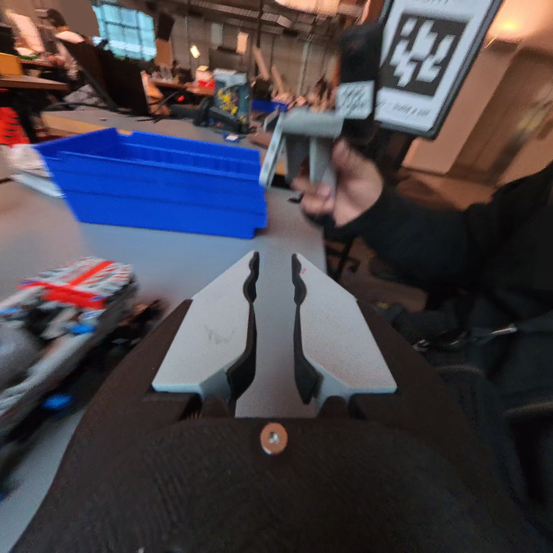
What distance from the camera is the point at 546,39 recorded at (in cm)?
387.6

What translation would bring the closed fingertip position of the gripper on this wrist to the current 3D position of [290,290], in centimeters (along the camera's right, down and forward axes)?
(1.8, 3.3, 14.9)

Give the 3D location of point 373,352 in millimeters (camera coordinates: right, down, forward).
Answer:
(31, 24, 73)

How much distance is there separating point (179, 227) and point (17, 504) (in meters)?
0.31

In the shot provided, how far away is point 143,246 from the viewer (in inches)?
12.95

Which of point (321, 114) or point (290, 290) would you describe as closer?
point (321, 114)

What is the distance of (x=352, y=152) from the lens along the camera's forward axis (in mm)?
245

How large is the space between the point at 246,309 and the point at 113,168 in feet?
1.06

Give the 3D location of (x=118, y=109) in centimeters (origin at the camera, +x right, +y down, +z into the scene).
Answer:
(-48.6, -51.4, 71.3)

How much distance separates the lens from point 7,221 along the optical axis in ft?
1.07

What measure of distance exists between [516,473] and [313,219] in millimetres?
289

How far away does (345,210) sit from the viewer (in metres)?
0.30

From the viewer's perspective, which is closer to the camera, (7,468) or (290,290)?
(7,468)

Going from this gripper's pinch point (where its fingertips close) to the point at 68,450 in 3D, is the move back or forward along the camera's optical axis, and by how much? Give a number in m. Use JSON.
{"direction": "back", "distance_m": 0.101}

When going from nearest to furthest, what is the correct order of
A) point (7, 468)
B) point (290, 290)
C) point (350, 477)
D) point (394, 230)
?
1. point (350, 477)
2. point (7, 468)
3. point (290, 290)
4. point (394, 230)

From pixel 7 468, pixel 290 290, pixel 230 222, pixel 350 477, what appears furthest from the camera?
pixel 230 222

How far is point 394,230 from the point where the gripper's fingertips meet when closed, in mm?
241

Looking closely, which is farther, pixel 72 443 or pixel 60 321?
pixel 60 321

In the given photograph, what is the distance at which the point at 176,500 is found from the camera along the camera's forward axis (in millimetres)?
41

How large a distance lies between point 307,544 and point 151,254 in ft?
1.11

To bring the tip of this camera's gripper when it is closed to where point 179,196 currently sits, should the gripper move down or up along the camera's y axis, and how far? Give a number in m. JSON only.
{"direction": "up", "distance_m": 0.098}

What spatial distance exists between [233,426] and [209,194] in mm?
326

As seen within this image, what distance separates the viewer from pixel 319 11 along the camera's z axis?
489.0 centimetres

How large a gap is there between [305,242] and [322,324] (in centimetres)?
33.9

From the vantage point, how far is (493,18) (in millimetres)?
507

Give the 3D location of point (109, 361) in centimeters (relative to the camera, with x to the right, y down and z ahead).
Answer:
(-13.6, 6.9, 18.9)

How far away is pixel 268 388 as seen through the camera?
0.20 metres
